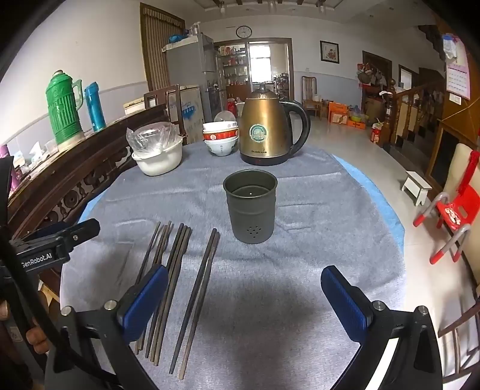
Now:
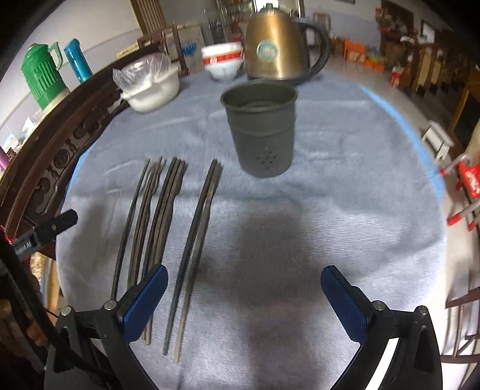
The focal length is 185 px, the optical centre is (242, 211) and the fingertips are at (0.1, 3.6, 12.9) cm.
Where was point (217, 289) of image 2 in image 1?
[217, 322]
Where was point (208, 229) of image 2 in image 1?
[209, 280]
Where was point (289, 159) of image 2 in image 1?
[271, 230]
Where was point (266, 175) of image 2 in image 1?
[253, 242]
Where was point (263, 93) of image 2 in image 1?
[253, 179]
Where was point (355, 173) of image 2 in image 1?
[323, 237]
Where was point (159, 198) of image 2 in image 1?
[170, 255]
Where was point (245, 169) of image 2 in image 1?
[237, 238]
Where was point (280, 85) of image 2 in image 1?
[266, 173]
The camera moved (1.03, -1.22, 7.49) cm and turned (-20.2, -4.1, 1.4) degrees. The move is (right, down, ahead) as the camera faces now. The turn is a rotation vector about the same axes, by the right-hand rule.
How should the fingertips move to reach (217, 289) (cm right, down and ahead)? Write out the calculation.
Same point in image 1: (217, 322)
Lens distortion: too large to triangulate
Estimated depth ≈ 16.7 cm
Right of the camera ≈ -2.4 cm
Down from the camera ≈ 7.5 cm
Offset = (right, down, depth) − fingertips = (-2.4, 7.5, 16.7) − (0.1, 3.6, 12.9) = (-2.5, 3.9, 3.8) cm
Would closing now pinch that exact spot? no
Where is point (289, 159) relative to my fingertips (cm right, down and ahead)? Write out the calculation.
Same point in image 1: (271, 230)
Lens distortion: small
With the camera's turn undone = (271, 230) rotated by (20.2, 4.1, -1.4) degrees = (286, 163)
Shift in y = 163 − 159 = 4 px, too small to triangulate
Estimated depth ≈ 21.2 cm
Right of the camera ≈ 5.6 cm
Down from the camera ≈ -6.2 cm
Offset = (right, down, depth) − fingertips = (5.6, -6.2, 21.2) − (0.1, 3.6, 12.9) = (5.5, -9.8, 8.3) cm
Would closing now pinch that exact spot? no
